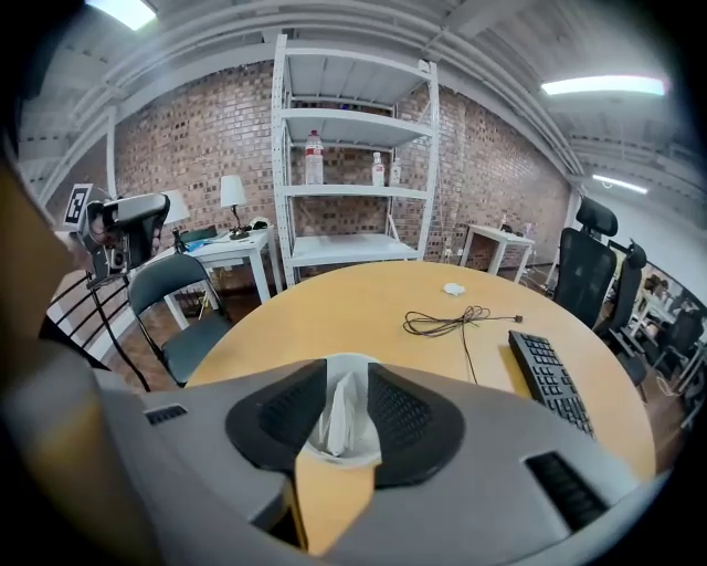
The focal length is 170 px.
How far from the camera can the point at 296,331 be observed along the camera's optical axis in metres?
0.291

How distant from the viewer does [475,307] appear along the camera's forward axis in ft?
1.119

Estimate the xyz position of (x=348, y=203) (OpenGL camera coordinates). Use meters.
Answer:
(-0.027, 0.706, -1.436)

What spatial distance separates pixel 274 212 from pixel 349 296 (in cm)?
137.7

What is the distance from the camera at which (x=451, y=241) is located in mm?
1861

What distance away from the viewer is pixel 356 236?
4.883 ft

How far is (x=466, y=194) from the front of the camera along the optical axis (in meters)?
1.598

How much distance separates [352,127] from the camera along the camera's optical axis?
2.564 ft

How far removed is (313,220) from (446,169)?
4.912ft

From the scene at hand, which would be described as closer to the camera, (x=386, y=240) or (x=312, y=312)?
(x=312, y=312)

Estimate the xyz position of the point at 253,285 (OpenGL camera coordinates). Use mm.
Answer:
(-1046, -45, -1634)

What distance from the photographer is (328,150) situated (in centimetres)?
119.2

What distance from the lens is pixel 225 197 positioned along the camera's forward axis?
74.9 centimetres

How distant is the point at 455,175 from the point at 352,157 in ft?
3.785

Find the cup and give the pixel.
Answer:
(333, 452)

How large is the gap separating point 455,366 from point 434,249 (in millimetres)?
1920

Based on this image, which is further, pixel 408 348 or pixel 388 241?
pixel 388 241
